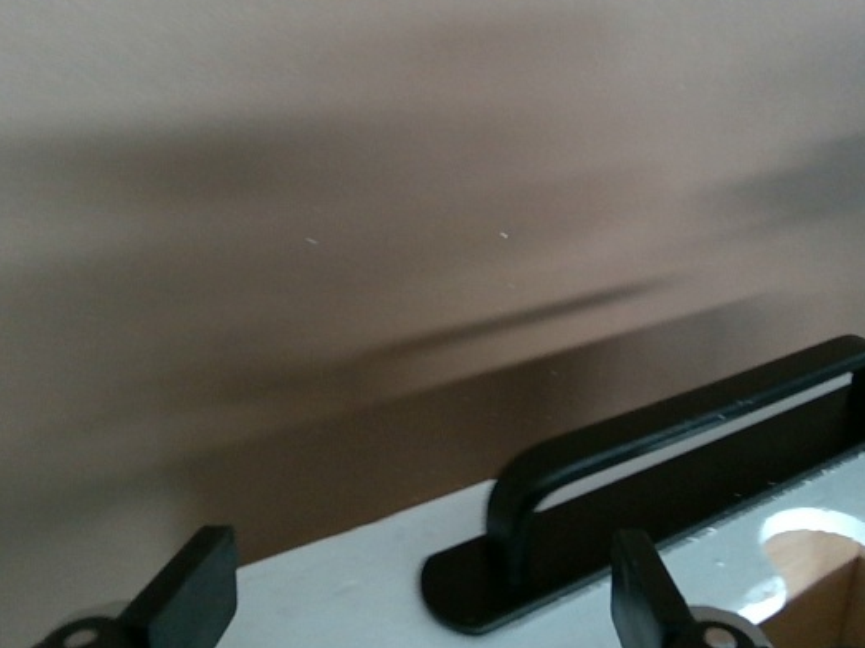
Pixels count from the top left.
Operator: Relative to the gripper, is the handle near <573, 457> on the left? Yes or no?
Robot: no
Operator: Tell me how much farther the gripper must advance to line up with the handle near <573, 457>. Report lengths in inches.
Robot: 1.1 inches
